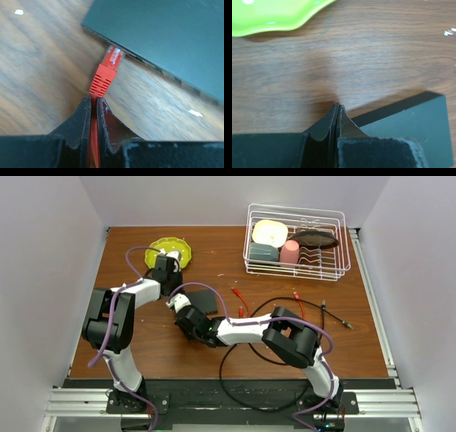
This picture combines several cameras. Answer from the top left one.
[INFO] jaw tips to the flat black box at x=186, y=10 forward along the gripper's axis (centimetres): 5
[INFO] the switch port at x=122, y=51 sideways correction (centimetres; use signs: + is right): 2
[INFO] the red plug at x=105, y=73 forward distance from tips along the approach axis (centimetres): 1
[INFO] the flat black box at x=186, y=10 side relative to gripper (left/right): right
